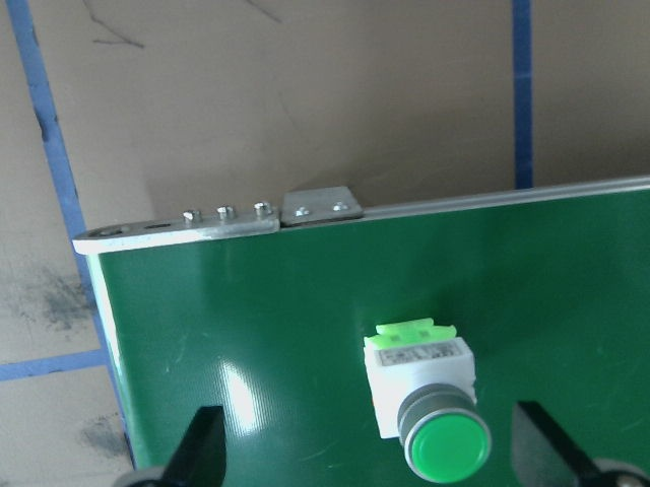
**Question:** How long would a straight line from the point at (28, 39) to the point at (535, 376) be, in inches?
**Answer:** Just about 13.4 in.

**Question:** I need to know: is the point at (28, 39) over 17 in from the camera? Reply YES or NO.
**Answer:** NO

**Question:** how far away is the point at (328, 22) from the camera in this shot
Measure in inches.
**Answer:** 10.8 in or so.

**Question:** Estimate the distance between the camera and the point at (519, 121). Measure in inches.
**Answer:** 11.6 in, roughly.

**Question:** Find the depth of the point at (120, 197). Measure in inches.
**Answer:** Close to 11.6 in.

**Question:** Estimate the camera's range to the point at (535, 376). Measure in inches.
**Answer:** Looks like 9.7 in.

